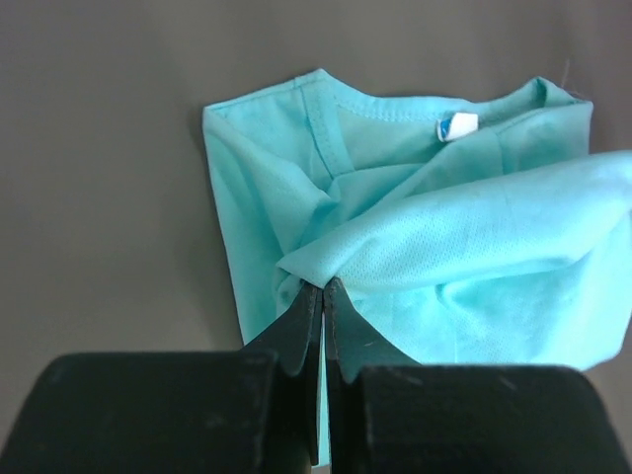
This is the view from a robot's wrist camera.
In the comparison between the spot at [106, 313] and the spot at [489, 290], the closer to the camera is the spot at [106, 313].
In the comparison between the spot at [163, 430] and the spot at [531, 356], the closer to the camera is the spot at [163, 430].
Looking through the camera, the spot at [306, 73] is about 0.196 m away.
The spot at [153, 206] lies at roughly 0.171 m from the camera.
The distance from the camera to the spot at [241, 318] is 0.186 m.
